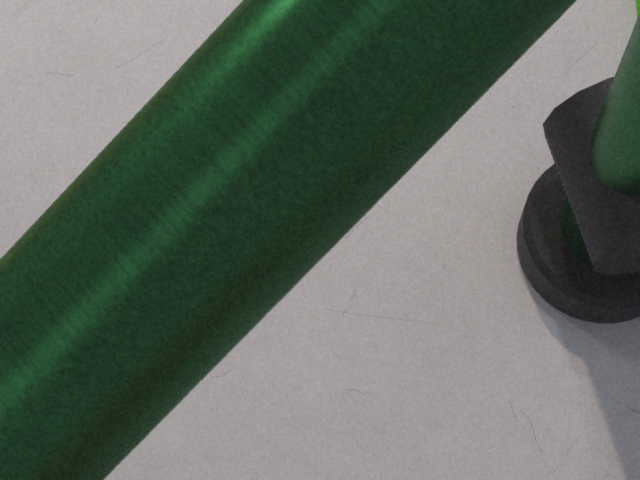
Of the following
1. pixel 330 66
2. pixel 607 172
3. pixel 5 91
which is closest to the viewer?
pixel 330 66

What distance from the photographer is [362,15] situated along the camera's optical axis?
302 millimetres

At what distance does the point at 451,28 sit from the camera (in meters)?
0.303

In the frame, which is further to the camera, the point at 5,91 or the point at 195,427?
the point at 5,91

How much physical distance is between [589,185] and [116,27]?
334 millimetres

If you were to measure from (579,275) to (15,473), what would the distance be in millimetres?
496

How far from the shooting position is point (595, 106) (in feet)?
2.277

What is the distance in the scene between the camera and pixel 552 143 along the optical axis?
0.719m

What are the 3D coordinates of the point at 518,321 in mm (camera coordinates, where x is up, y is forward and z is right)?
(-47, 795, 115)

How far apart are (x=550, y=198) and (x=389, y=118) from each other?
0.490 m

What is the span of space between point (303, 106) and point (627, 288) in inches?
19.51

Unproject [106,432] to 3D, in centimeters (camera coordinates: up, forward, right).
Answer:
(-4.6, 32.7, -5.1)

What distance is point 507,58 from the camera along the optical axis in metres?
0.317

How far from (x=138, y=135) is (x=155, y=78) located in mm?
542

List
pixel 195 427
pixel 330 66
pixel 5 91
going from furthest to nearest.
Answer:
1. pixel 5 91
2. pixel 195 427
3. pixel 330 66

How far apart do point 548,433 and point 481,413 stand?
0.127ft

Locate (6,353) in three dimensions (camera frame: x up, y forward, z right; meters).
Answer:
(-0.026, 0.320, -0.073)

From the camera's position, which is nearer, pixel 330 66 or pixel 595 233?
pixel 330 66

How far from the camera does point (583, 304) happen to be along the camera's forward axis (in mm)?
769

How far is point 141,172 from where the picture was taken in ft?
1.033

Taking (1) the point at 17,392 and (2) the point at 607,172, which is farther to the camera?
(2) the point at 607,172

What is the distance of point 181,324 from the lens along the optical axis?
31.8cm

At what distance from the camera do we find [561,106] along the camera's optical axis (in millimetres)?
707
